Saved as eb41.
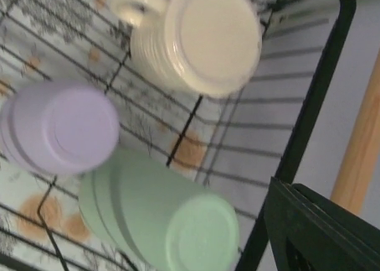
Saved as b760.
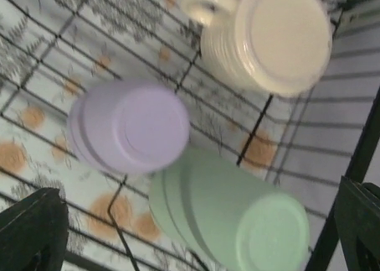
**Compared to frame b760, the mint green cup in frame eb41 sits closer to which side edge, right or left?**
left

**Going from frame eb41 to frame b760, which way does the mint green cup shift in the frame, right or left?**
right

